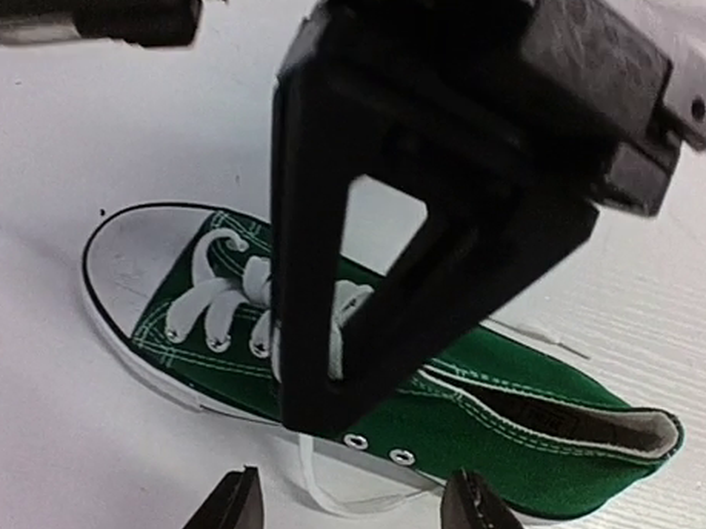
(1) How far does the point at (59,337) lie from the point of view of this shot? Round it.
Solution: Somewhere near 24 centimetres.
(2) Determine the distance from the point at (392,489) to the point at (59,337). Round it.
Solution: About 18 centimetres apart.
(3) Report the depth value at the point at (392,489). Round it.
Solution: Close to 21 centimetres.
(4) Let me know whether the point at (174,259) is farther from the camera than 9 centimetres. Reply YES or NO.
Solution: YES.
